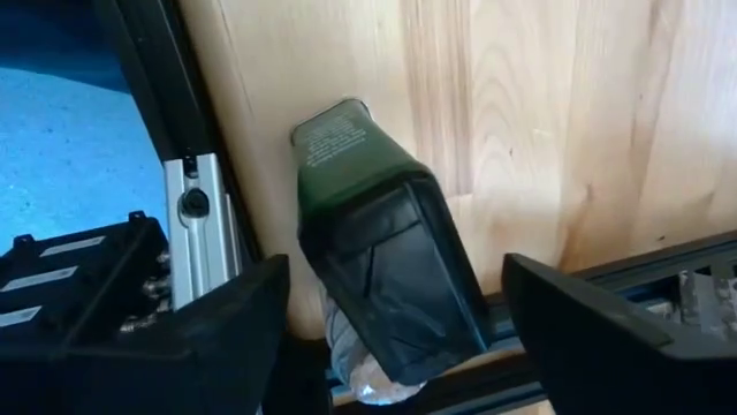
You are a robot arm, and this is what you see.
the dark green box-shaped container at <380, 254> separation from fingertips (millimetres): 34
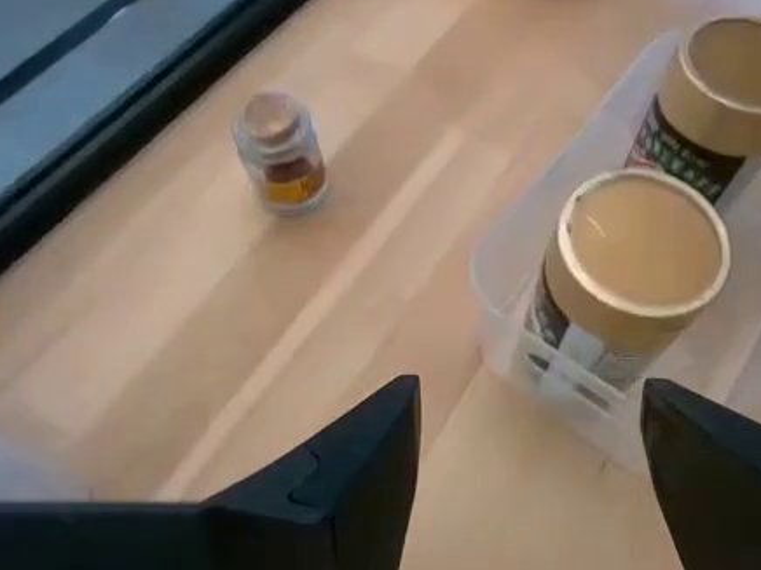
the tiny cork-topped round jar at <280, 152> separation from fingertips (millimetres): 224
